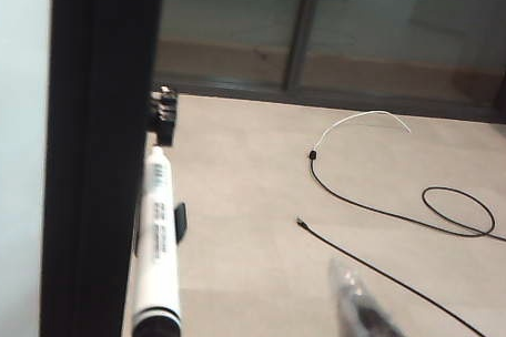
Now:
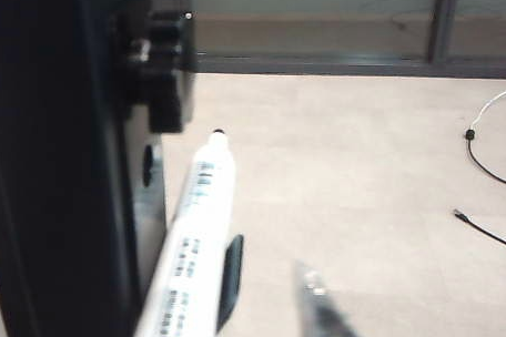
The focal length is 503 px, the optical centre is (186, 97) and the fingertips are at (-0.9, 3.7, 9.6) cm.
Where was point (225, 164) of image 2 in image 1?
[167, 165]
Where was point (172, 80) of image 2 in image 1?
[172, 124]
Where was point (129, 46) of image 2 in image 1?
[151, 103]
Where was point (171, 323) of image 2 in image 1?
[159, 237]
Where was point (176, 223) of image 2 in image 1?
[148, 195]
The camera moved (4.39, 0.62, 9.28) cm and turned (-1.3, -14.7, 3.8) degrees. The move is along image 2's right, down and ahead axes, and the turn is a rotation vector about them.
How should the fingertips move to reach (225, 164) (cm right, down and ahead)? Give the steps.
Same point in image 1: (167, 165)
Lens distortion: small
Without the rotation = (167, 165) rotated by (1.3, 14.7, -3.8) degrees = (302, 152)
Disparity in x = 302 - 225 = 77 px
Pixels from centre = 302 - 186 = 116 px
Depth = (focal length · move right - pixels from centre · move ahead) / disparity = (503 · 4.39 - 116 · 9.28) / 77 = (2208.17 - 1076.48) / 77 = 1131.69 / 77 = 14.7 cm
Right of the camera = (x - centre x) · depth / focal length = (225 - 186) · 14.7 / 503 = 1.1 cm
Down from the camera = (y - centre y) · depth / focal length = (164 - 97) · 14.7 / 503 = 2.0 cm
Offset = (right, down, depth) - fingertips = (1.1, 2.0, 14.7) - (-0.9, 3.7, 9.6) = (2.0, -1.7, 5.1) cm
Between the fingers? no
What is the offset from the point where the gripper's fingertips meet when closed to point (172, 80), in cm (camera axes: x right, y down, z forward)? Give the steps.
Same point in image 1: (172, 124)
Lens distortion: small
Without the rotation = (172, 124) rotated by (1.3, 14.7, -3.8) degrees = (304, 110)
Disparity in x = 304 - 172 = 132 px
Pixels from centre = 304 - 186 = 118 px
Depth = (focal length · move right - pixels from centre · move ahead) / disparity = (503 · 4.39 - 118 · 9.28) / 132 = (2208.17 - 1095.04) / 132 = 1113.13 / 132 = 8.4 cm
Right of the camera = (x - centre x) · depth / focal length = (172 - 186) · 8.4 / 503 = -0.2 cm
Down from the camera = (y - centre y) · depth / focal length = (80 - 97) · 8.4 / 503 = -0.3 cm
Offset = (right, down, depth) - fingertips = (-0.2, -0.3, 8.4) - (-0.9, 3.7, 9.6) = (0.7, -4.0, -1.2) cm
Between the fingers? no
